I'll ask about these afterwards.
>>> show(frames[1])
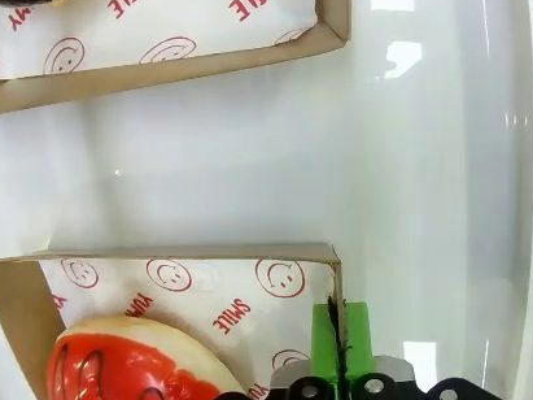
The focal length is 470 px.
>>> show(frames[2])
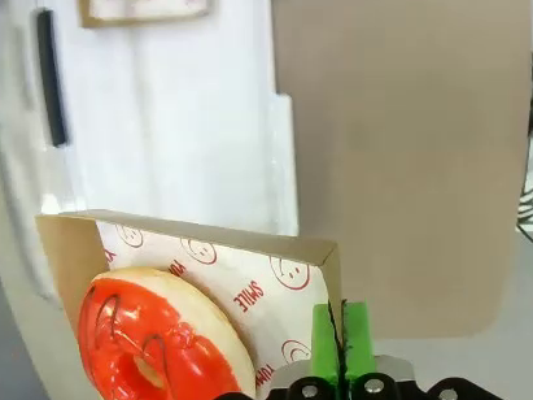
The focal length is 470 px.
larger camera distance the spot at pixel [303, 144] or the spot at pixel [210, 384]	The spot at pixel [303, 144]
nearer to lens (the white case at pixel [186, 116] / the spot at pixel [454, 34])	The spot at pixel [454, 34]
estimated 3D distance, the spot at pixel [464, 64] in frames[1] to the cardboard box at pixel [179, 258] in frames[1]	112 millimetres
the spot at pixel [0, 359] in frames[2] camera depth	2050 millimetres
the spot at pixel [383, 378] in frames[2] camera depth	106 millimetres
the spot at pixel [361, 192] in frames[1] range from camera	143 millimetres
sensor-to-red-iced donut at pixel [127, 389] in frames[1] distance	159 millimetres
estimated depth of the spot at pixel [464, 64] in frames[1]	121 millimetres
